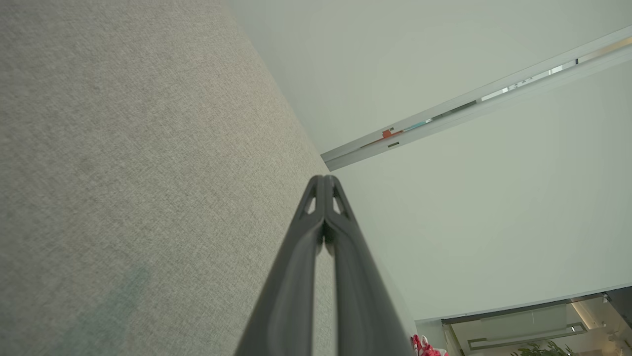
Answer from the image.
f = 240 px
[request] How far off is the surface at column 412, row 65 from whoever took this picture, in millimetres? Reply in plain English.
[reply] The distance between the lens and the surface at column 412, row 65 is 633 millimetres.
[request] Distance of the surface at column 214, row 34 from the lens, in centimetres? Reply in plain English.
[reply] The estimated depth of the surface at column 214, row 34 from the camera is 28.8 centimetres.
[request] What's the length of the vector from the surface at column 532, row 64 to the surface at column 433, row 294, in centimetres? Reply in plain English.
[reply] Between the surface at column 532, row 64 and the surface at column 433, row 294, the distance is 95.6 centimetres.
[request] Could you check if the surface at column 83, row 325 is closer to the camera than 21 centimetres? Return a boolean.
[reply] True
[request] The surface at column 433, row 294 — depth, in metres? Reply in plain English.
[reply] Relative to the camera, the surface at column 433, row 294 sits at a depth of 1.062 metres.
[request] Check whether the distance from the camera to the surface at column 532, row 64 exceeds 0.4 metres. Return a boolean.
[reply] True
